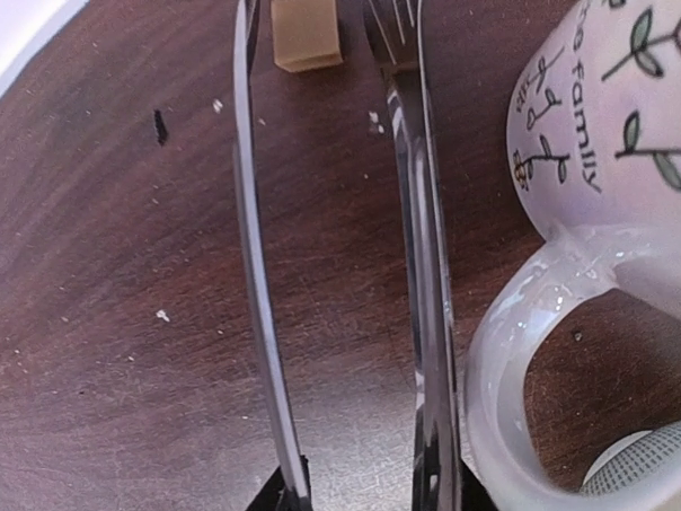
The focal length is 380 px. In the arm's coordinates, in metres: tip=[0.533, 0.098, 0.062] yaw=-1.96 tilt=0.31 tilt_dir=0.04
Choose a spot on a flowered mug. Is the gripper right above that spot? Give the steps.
Flowered mug: pixel (615, 140)
Going straight down, the gripper lands at: (388, 397)
Error right in the image ≈ 0.042 m
Error up in the image ≈ 0.078 m
Image right, in the arm's axes = (cos(yaw), sin(yaw)) = (cos(-1.96), sin(-1.96)) = (-0.379, -0.925)
Image up, in the arm's axes = (-sin(yaw), cos(yaw)) = (0.925, -0.379)
Move = error right × image right + error up × image up = 0.042 × (-0.379, -0.925) + 0.078 × (0.925, -0.379) = (0.056, -0.068) m
Goal = tip + move = (0.533, 0.098) + (0.056, -0.068) = (0.589, 0.030) m
Length of the move = √(0.056² + (-0.068)²) = 0.088 m
Lined up (within 0.02 m)? 0.088 ≥ 0.02, so no
